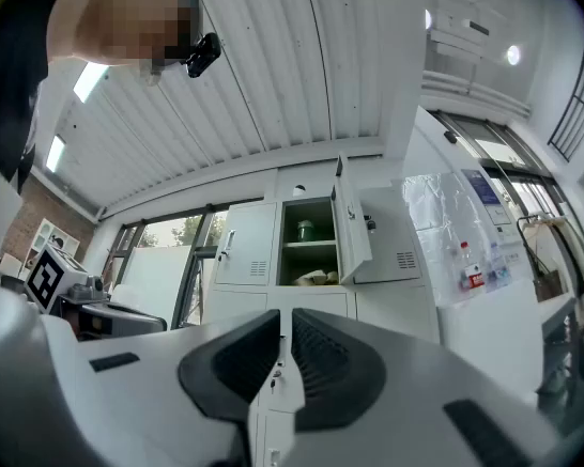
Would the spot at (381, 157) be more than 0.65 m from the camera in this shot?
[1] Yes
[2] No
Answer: 1
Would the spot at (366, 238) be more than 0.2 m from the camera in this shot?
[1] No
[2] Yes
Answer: 2
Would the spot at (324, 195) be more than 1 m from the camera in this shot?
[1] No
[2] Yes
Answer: 1
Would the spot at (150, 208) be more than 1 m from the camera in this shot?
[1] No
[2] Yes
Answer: 2
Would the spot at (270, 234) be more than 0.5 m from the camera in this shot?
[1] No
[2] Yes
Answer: 2
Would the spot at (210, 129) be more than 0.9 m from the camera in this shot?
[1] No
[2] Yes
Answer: 2
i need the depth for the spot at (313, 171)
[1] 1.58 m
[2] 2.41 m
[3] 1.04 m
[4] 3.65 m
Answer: 1
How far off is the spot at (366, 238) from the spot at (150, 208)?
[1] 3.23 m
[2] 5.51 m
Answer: 1
